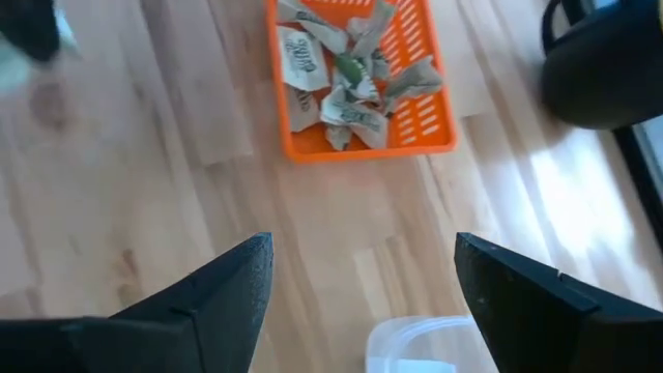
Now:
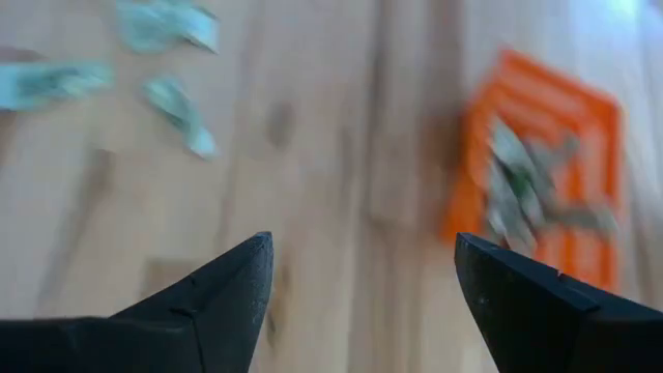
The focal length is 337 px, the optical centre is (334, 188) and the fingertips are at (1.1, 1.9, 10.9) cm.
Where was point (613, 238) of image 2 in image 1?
[444, 90]
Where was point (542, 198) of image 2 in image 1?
[374, 74]
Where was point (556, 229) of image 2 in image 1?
[397, 99]
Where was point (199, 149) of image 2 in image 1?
out of view
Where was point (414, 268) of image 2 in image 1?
[271, 199]
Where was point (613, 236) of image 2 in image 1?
[443, 88]
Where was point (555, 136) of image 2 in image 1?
[370, 6]
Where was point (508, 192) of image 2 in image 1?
[341, 84]
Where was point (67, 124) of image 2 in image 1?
out of view
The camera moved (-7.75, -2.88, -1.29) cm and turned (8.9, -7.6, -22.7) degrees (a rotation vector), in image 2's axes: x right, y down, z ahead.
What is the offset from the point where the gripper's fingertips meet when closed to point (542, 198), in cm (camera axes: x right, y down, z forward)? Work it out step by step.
In image 1: (374, 74)
Lens distortion: small
With the camera's turn undone = (374, 74) rotated by (-8.9, 7.6, 22.7) degrees = (448, 158)
Shift in x = 448 - 542 = -94 px
Pixels from centre = 448 - 334 = 114 px
Depth = (focal length × move right - pixels from centre × move ahead) / shift = (337 × (-7.75) - 114 × (-1.29)) / (-94) = (-2611.75 - (-147.06)) / (-94) = -2464.69 / (-94) = 26.2 cm
Right of the camera = (x - centre x) × depth / focal length = (542 - 334) × 26.2 / 337 = 16.2 cm
Down from the camera = (y - centre y) × depth / focal length = (198 - 188) × 26.2 / 337 = 0.8 cm
Offset = (right, down, depth) - fingertips = (16.2, 0.8, 26.2) - (1.1, 1.9, 10.9) = (15.1, -1.1, 15.3) cm
If I closed now, would that point be between the fingertips? no
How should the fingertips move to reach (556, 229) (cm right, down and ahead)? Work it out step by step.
In image 1: (397, 99)
Lens distortion: small
With the camera's turn undone = (397, 99) rotated by (-8.9, 7.6, 22.7) degrees = (462, 190)
Shift in x = 462 - 556 = -94 px
Pixels from centre = 462 - 334 = 128 px
Depth = (focal length × move right - pixels from centre × move ahead) / shift = (337 × (-7.75) - 128 × (-1.29)) / (-94) = (-2611.75 - (-165.12)) / (-94) = -2446.63 / (-94) = 26.0 cm
Right of the camera ≈ 17.4 cm
Down from the camera ≈ 3.2 cm
Offset = (right, down, depth) - fingertips = (17.4, 3.2, 26.0) - (1.1, 1.9, 10.9) = (16.3, 1.3, 15.1) cm
If I closed now, would that point be between the fingertips? no
